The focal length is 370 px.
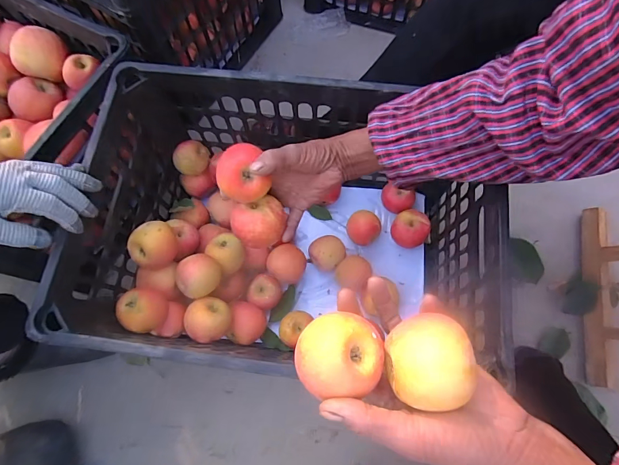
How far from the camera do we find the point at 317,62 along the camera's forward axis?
787 millimetres

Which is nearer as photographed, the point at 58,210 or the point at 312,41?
the point at 58,210

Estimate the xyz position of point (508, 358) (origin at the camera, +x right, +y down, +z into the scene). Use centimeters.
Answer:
(18.6, 11.8, 34.5)

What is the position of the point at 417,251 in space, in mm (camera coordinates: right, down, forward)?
(183, 32, 623)

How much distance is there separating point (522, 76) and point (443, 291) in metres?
0.310

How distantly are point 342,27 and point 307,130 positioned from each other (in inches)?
14.64

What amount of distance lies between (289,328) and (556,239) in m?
0.502

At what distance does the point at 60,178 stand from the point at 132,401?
38.4cm

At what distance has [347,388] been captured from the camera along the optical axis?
23.6 cm

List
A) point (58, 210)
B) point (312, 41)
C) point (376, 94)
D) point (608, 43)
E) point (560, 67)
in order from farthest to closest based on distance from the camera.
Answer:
1. point (312, 41)
2. point (376, 94)
3. point (58, 210)
4. point (560, 67)
5. point (608, 43)

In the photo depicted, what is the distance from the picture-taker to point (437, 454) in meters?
0.224

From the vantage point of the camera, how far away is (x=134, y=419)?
0.578 meters

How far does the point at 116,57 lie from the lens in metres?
0.465

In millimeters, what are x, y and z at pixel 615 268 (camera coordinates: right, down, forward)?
(519, 61, 626)

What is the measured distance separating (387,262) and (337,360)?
0.413 meters

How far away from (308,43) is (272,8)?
9.7 centimetres

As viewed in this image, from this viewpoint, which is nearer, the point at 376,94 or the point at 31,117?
the point at 376,94

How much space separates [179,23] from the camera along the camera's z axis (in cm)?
57.9

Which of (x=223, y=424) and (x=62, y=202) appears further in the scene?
(x=223, y=424)

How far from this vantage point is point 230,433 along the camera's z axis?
22.98 inches

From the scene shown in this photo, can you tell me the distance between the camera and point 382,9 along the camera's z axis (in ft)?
2.436

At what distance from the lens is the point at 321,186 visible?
1.466 feet

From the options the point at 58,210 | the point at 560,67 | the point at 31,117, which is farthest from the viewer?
the point at 31,117
